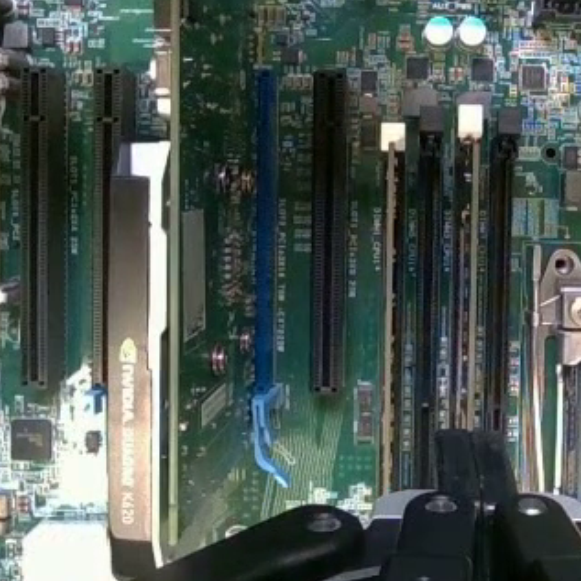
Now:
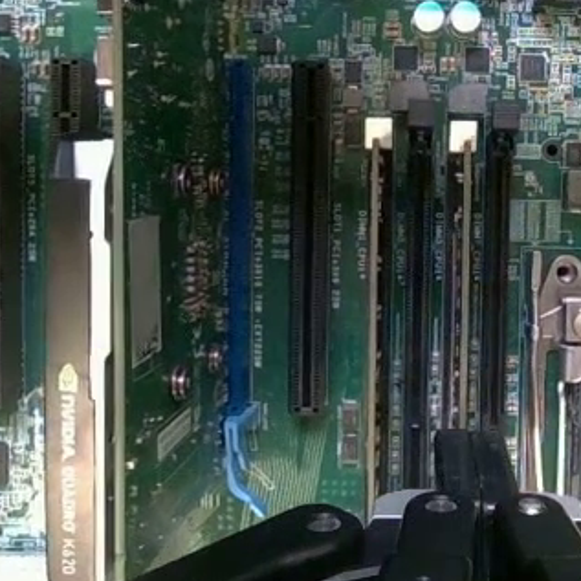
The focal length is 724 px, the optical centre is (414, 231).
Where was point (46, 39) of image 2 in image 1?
[88, 50]
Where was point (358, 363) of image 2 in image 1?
[373, 347]
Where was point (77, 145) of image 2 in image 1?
[134, 147]
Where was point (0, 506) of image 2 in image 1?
[44, 479]
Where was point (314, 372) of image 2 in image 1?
[333, 355]
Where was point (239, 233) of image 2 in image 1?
[264, 228]
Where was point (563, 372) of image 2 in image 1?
[561, 356]
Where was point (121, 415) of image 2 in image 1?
[175, 383]
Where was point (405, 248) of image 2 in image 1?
[417, 242]
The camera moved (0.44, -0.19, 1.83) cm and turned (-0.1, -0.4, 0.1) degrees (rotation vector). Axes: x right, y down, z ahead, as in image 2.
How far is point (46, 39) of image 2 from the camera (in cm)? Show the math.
In image 1: (88, 50)
Lens distortion: small
Corrected for the turn = (88, 50) rotated by (0.1, 0.4, -0.1) degrees = (94, 50)
Parallax in x = 94 - 46 = 48 px
Pixels from centre = 94 - 414 = -320 px
Depth = (focal length * move right - pixels from centre * move ahead) / parallax = (724 * 0.44 - (-320) * 1.83) / 48 = (318.56 - (-585.6)) / 48 = 904.16 / 48 = 18.8 cm
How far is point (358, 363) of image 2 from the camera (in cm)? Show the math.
In image 1: (373, 347)
Lens distortion: small
Corrected for the turn = (373, 347) rotated by (0.1, 0.4, -0.1) degrees = (378, 346)
Parallax in x = 378 - 358 = 20 px
Pixels from centre = 378 - 414 = -36 px
Depth = (focal length * move right - pixels from centre * move ahead) / parallax = (724 * 0.44 - (-36) * 1.83) / 20 = (318.56 - (-65.88)) / 20 = 384.44 / 20 = 19.2 cm
